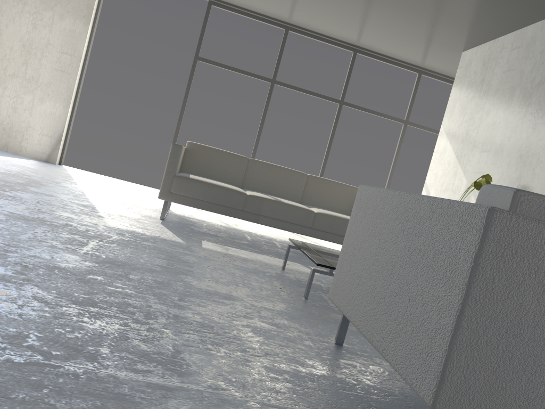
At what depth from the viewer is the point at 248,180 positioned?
4274 mm

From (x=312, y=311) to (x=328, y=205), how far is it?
2357 mm

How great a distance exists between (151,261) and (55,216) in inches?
32.1

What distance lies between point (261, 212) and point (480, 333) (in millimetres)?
2792

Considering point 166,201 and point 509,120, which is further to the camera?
point 509,120

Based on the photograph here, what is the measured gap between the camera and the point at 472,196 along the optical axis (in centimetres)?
453

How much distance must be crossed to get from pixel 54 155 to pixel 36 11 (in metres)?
1.67

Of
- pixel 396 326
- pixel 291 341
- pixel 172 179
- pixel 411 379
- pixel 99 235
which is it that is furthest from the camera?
pixel 172 179

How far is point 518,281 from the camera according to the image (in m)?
0.97

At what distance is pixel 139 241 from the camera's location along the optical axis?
103 inches

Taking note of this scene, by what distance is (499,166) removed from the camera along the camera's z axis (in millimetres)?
4249

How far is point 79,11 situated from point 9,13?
0.76 meters

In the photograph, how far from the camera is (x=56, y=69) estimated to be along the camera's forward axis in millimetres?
5587

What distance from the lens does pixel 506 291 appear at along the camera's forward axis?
968mm

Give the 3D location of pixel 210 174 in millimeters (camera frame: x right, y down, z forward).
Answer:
(-554, -264, 4214)

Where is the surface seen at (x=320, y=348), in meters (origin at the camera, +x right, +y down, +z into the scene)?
(0.17, 0.50, 1.65)

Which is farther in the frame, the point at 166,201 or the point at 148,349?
the point at 166,201

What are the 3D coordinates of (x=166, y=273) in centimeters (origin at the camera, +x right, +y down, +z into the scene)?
(-47, 31, 209)

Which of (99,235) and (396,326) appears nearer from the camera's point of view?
(396,326)

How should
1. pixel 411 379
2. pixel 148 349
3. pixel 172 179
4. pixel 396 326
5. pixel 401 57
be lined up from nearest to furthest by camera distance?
pixel 411 379 → pixel 396 326 → pixel 148 349 → pixel 172 179 → pixel 401 57

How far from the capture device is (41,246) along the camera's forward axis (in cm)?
198

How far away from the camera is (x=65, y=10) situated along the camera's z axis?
554 cm

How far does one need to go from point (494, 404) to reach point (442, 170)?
4.52m
